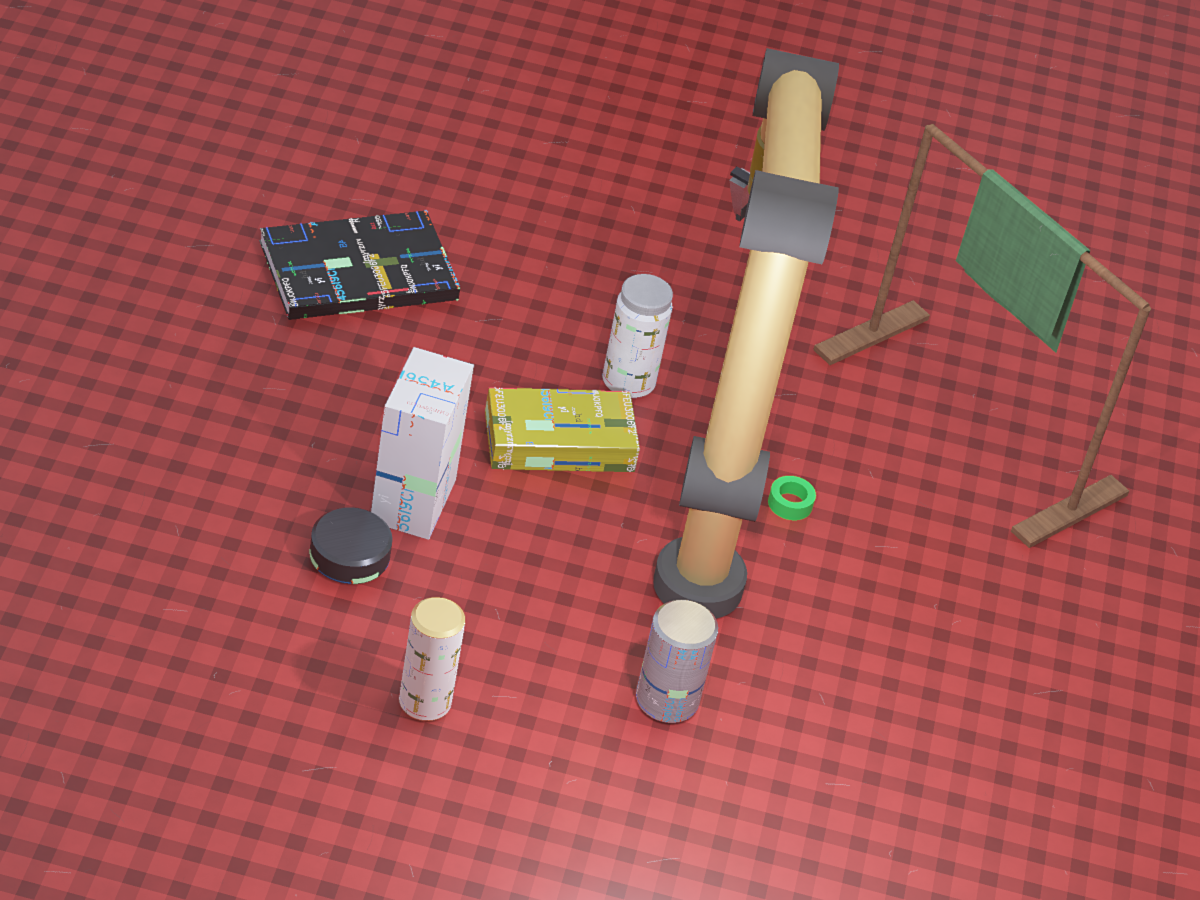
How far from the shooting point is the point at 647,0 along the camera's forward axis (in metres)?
3.85

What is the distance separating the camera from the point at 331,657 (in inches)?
116.51

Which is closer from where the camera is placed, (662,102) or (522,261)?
(522,261)

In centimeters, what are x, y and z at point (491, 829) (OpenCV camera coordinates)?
(-10.6, 37.0, 283.3)

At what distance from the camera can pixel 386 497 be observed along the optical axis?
3069 mm

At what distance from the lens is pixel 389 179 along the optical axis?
351.0 cm

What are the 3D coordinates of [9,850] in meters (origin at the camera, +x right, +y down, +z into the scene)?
(-0.556, 0.377, 2.733)

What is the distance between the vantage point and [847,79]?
12.427 feet

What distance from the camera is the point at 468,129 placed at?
360.0 cm

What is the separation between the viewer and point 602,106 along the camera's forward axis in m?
3.67

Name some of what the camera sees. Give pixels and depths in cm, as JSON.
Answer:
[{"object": "can", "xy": [431, 658], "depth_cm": 284.6}, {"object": "box", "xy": [561, 430], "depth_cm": 318.8}]

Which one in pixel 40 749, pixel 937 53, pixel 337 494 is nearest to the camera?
pixel 40 749

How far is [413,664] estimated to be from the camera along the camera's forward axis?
2864 millimetres

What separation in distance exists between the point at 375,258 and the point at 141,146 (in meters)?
0.34

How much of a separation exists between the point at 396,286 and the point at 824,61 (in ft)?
1.88

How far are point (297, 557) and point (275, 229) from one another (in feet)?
1.65

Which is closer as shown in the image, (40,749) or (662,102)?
(40,749)

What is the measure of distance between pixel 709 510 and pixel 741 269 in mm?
586
